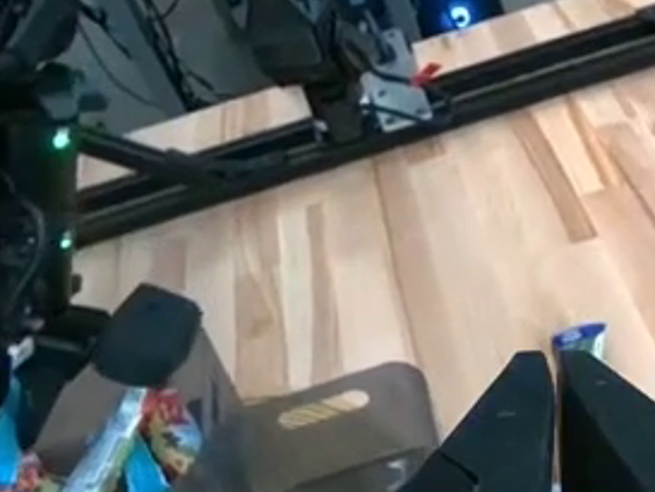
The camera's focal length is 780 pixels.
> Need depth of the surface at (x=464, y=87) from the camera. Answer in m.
0.786 m
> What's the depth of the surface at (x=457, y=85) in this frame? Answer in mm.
789 mm
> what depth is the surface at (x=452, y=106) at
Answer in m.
0.766 m
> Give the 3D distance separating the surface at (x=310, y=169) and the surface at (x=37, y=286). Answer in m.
0.386 m
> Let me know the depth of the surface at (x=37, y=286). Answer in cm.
43.5 cm
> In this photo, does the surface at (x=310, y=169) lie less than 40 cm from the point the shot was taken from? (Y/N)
N
